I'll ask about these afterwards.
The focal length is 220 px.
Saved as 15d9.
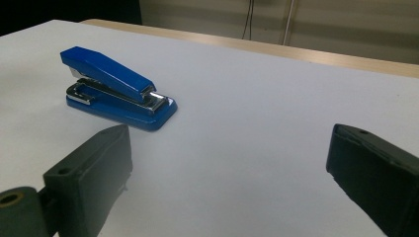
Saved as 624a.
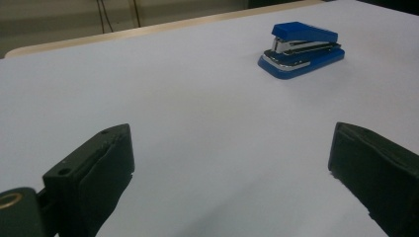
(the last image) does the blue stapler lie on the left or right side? right
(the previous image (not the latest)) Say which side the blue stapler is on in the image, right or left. left
